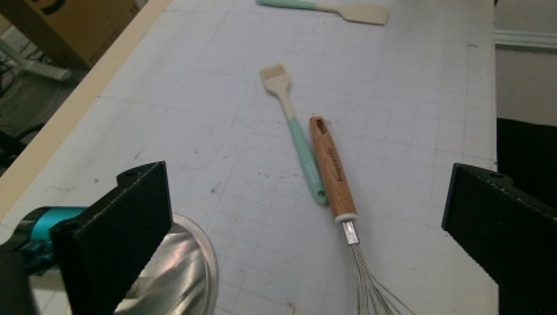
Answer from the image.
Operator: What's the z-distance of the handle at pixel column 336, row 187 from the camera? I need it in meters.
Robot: 0.255 meters
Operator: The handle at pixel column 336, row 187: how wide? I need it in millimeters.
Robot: 20 millimeters
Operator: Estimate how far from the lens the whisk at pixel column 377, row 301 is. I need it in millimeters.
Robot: 226 millimeters
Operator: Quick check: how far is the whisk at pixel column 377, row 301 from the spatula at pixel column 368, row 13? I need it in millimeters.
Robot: 361 millimeters
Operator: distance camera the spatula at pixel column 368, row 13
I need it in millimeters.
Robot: 396 millimeters
